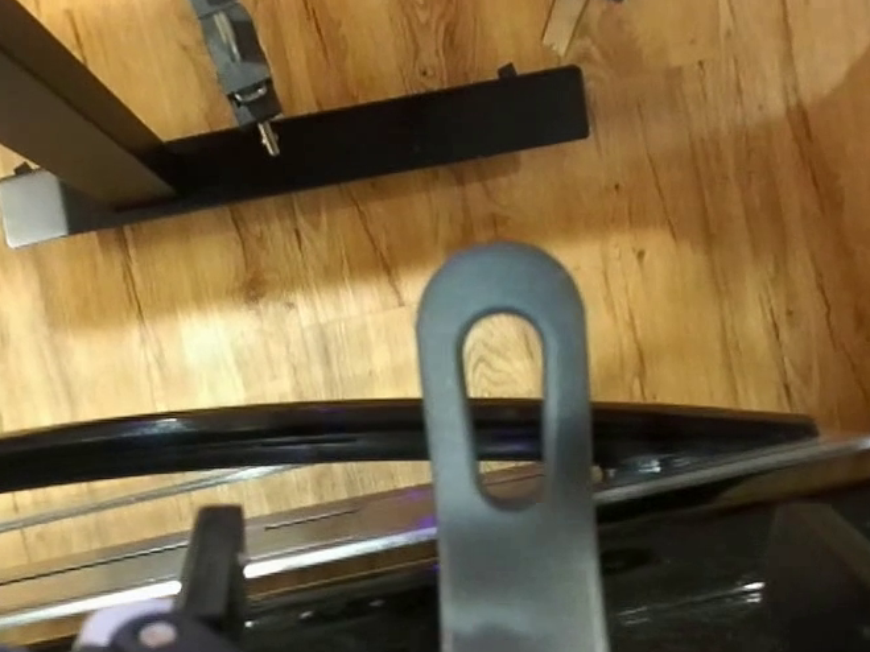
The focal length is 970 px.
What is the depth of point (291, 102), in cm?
116.7
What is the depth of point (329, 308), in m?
1.18
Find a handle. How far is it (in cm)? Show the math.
Pixel: (523, 609)
Endpoints: (436, 506), (594, 496)
Size in the image = sqrt((594 - 436)**2 + (506 - 496)**2) = 158 px
Physical size ~ 2.7 cm
Depth = focal length * physical size / size in the image = 970 * 2.7 / 158 = 16.6 cm
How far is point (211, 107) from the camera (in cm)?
116.0
